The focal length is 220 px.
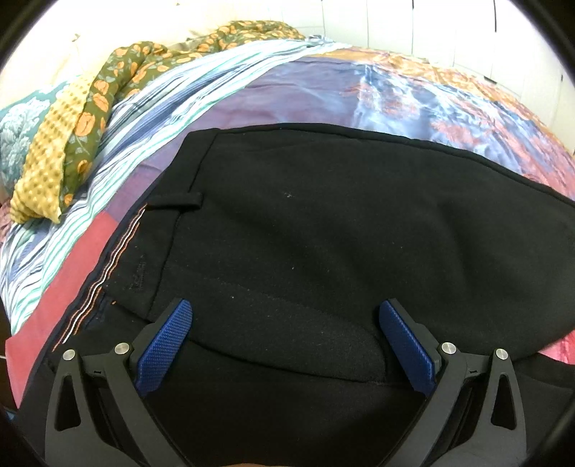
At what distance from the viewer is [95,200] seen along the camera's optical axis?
0.618ft

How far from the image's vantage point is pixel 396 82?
12.95 inches

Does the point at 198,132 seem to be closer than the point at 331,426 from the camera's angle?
No

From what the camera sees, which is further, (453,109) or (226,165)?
(453,109)

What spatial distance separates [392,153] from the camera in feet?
0.528

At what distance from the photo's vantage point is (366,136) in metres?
0.180

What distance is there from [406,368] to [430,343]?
15mm

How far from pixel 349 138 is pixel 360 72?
13.63 inches

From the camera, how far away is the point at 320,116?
0.718ft

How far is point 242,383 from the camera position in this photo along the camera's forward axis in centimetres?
8.2

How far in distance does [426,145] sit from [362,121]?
0.075 m

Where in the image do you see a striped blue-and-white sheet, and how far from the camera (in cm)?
(151, 107), 30.3 cm

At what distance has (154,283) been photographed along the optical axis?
0.345 feet

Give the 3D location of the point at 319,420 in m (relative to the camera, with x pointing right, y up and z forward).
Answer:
(0.015, -0.077, 0.070)

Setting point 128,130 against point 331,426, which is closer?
point 331,426

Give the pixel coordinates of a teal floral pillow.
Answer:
(18, 129)

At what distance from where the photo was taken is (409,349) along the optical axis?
7.0 centimetres

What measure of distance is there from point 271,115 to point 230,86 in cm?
19.5

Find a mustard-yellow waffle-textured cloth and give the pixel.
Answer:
(47,158)

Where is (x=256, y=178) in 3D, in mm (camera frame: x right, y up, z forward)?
(-19, 39, 143)
